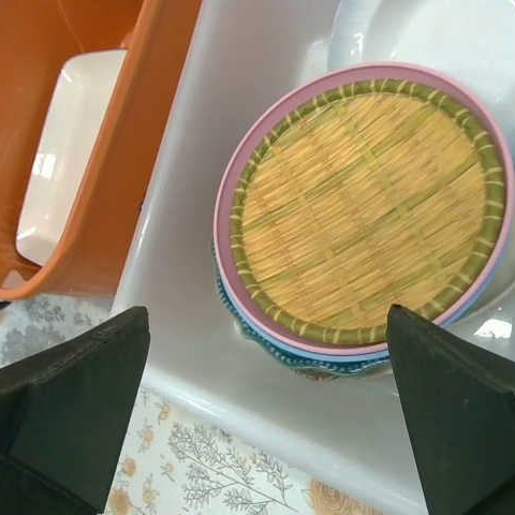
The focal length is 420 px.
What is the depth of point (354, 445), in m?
0.244
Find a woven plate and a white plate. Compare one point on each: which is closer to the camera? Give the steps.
Woven plate: pixel (368, 206), depth ≈ 26.6 cm
White plate: pixel (86, 81), depth ≈ 48.7 cm
Depths: 26.6 < 48.7
Closer: woven plate
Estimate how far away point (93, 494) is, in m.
0.103
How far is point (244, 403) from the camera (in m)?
0.268
